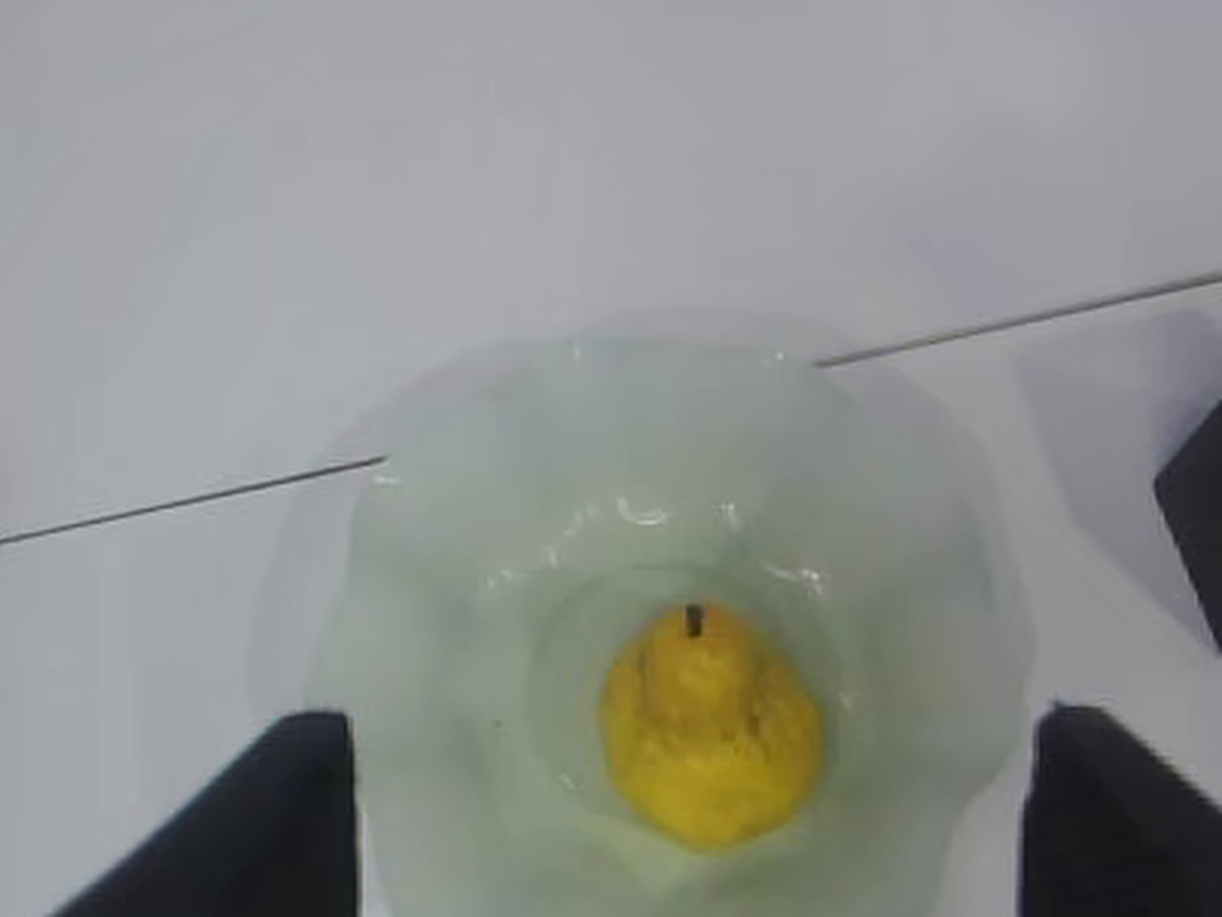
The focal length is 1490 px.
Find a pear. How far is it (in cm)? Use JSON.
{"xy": [714, 723], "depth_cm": 43.7}
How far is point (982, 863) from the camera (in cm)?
49.0
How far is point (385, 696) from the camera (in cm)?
47.3
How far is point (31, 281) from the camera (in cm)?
57.9
